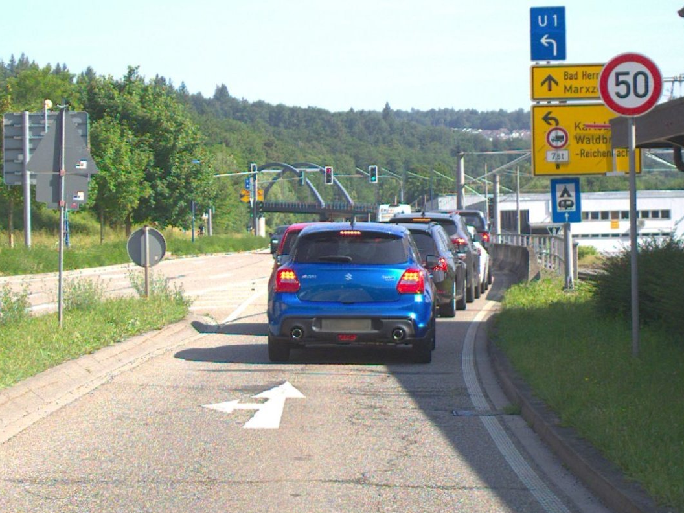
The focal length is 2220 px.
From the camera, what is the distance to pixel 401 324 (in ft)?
75.0

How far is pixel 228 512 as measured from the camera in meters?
11.1

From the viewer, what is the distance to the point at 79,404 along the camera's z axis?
55.8 feet

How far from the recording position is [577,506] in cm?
1149

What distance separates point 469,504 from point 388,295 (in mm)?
11418

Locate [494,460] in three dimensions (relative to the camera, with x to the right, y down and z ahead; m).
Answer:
(0.94, 1.25, 13.74)

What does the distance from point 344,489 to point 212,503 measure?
3.28ft

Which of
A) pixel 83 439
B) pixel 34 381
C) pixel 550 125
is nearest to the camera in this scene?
pixel 83 439

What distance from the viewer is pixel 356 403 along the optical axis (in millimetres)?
17723

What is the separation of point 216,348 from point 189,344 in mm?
694

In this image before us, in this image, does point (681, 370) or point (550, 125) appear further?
point (550, 125)

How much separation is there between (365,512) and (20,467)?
8.23ft

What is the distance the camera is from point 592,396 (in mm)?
15990

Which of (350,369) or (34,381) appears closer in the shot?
(34,381)

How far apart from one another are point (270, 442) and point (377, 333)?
846cm

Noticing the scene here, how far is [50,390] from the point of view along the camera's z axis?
17.5 metres

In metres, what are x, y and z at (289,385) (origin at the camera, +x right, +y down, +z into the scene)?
(-0.46, 1.12, 19.37)

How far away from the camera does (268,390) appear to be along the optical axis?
1890 cm

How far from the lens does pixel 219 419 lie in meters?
16.0

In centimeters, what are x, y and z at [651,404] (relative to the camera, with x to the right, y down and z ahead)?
(207, 98, 1499)

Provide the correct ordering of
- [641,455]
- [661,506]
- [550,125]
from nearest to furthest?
[661,506] → [641,455] → [550,125]

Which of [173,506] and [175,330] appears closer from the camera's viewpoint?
[173,506]

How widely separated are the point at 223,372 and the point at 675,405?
6.48 metres
